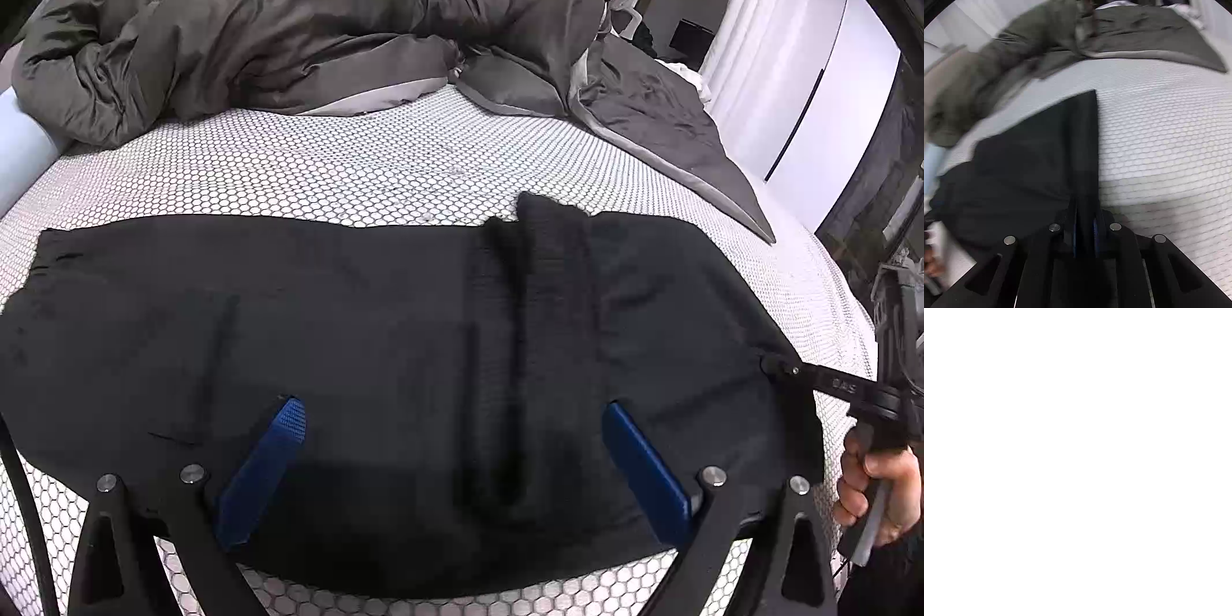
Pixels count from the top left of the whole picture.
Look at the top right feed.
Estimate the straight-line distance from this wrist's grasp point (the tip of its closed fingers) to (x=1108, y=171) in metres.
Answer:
0.05

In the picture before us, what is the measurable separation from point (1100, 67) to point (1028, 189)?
0.34 metres

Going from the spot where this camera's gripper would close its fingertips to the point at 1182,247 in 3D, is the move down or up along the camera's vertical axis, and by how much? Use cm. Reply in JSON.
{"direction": "down", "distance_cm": 3.9}

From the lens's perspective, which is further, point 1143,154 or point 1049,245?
point 1143,154

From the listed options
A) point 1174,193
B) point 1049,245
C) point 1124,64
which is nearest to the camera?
point 1049,245

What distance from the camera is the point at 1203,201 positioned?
0.330ft

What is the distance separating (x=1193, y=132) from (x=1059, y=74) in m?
0.39

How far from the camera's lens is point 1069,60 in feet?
1.45

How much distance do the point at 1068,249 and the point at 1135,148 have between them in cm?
14.1

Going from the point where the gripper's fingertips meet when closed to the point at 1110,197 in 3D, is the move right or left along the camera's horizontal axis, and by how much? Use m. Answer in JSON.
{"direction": "right", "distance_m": 0.029}

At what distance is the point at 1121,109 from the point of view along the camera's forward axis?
0.21 meters

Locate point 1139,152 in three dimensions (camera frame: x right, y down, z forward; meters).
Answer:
(0.072, -0.003, 0.162)

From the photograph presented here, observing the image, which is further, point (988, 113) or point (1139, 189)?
point (988, 113)

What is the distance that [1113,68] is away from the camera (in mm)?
309

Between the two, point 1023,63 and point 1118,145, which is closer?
point 1118,145

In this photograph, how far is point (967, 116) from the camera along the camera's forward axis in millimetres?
514

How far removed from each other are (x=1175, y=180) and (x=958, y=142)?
2.656 feet

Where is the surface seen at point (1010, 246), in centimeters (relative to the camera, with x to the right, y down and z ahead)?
(-3.4, 4.5, 5.6)

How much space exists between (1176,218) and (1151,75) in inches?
10.60

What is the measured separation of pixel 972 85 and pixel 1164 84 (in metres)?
0.68

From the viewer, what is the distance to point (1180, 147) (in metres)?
0.14

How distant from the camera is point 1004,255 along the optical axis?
0.05 metres

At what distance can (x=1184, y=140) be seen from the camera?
14.6 centimetres

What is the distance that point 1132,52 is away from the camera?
313mm

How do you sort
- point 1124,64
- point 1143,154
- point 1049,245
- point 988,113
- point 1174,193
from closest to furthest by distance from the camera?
point 1049,245
point 1174,193
point 1143,154
point 1124,64
point 988,113

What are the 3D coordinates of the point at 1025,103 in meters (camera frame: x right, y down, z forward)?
(-0.151, -0.146, 0.380)

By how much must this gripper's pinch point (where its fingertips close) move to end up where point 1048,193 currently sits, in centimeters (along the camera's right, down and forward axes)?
(-3.5, -0.4, 1.7)
